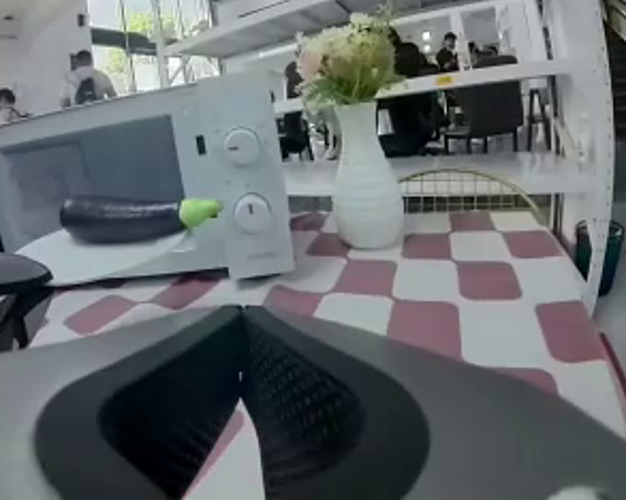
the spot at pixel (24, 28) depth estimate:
236.7 cm
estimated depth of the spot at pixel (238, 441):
20.9 cm
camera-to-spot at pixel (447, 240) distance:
45.3 cm
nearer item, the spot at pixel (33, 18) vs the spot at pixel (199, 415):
the spot at pixel (199, 415)
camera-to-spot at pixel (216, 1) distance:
165.9 cm
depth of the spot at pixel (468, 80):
107.5 cm
